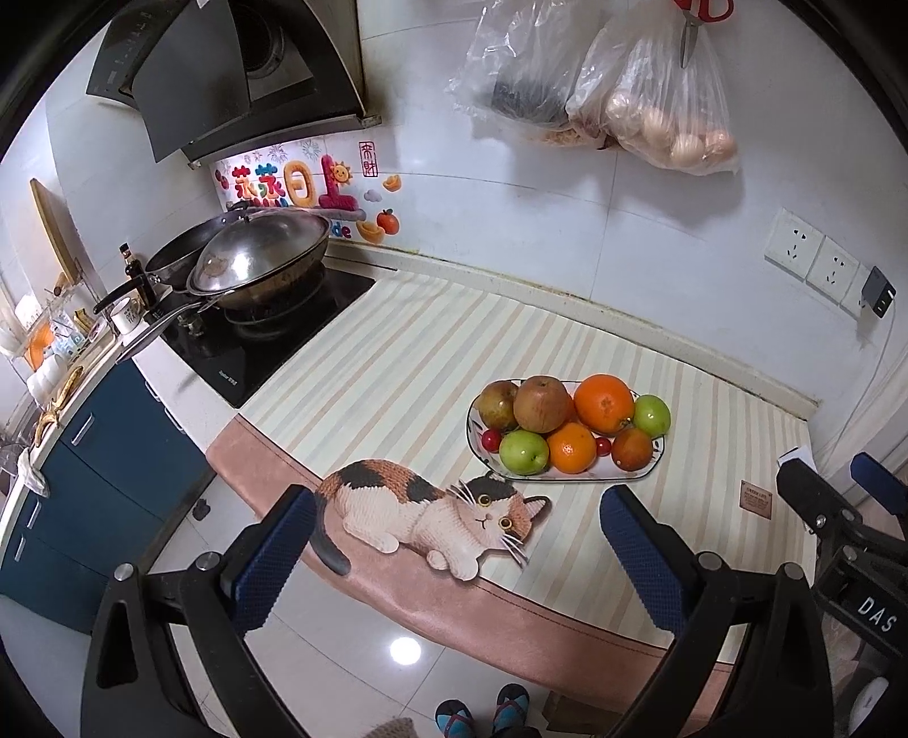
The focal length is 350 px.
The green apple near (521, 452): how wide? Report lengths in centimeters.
It's about 5.8 centimeters across.
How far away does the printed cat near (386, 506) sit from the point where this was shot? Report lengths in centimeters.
Maybe 40.7 centimeters.
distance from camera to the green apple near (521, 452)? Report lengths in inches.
About 15.1 inches from the camera.
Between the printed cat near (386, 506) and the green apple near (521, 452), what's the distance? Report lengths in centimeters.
The distance is about 17.9 centimeters.
